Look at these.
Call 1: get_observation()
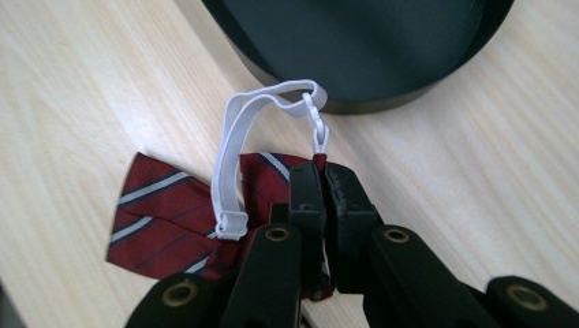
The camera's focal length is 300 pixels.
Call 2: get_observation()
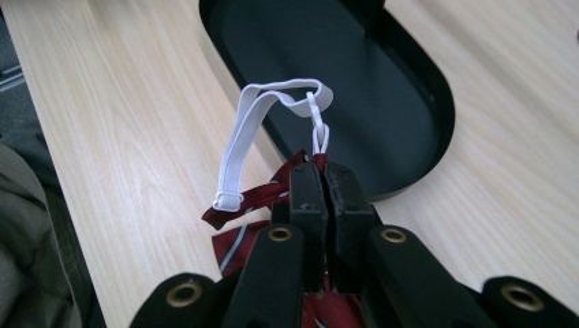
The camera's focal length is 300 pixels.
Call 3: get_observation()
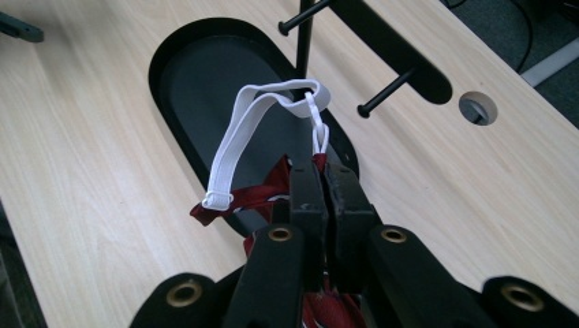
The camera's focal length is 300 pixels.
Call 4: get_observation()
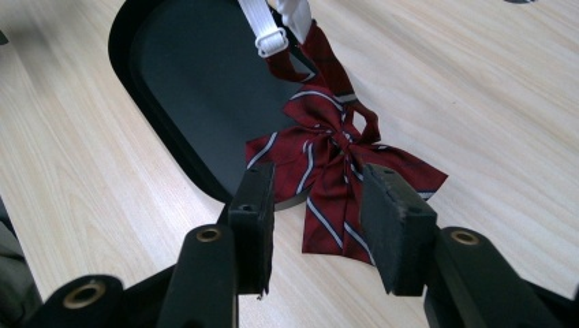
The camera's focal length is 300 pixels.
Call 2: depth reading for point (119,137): 0.283 m
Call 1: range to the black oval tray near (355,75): 0.166 m
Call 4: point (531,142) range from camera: 0.220 m
